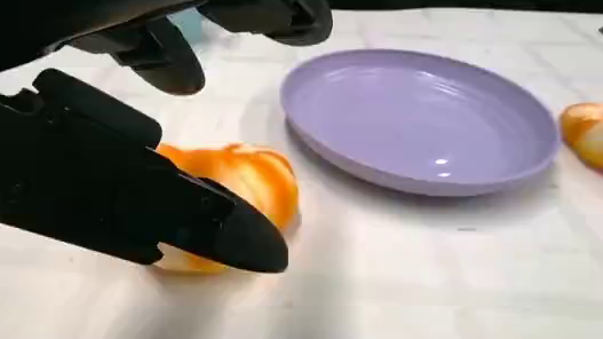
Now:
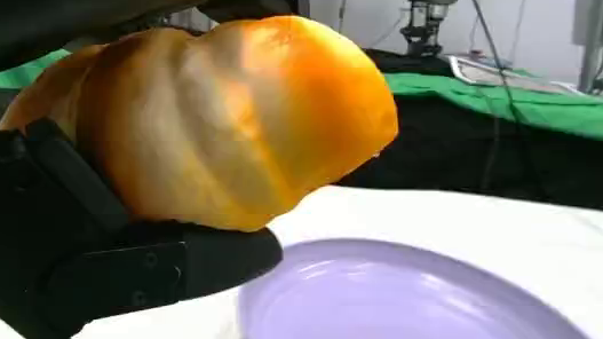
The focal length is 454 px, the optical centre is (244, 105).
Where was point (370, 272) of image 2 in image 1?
[380, 73]
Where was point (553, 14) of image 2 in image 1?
out of view
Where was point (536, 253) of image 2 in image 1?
[518, 51]
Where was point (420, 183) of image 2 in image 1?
[425, 3]
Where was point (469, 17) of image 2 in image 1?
out of view
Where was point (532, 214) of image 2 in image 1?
[522, 21]
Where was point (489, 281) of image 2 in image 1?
[474, 71]
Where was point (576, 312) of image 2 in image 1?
[540, 90]
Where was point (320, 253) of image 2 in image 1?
[340, 62]
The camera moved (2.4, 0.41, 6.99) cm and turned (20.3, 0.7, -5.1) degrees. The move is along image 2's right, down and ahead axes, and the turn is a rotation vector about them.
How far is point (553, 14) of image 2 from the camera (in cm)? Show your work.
Same point in image 1: out of view, so can't triangulate
Depth by eye ≈ 179.2 cm
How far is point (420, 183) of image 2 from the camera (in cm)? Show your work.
Same point in image 1: (425, 3)
Lens distortion: small
Without the rotation = (425, 3) rotated by (-20.3, -0.7, 5.1) degrees = (418, 182)
Shift in x = 418 - 420 = -2 px, too small to triangulate
Depth by eye ≈ 78.4 cm
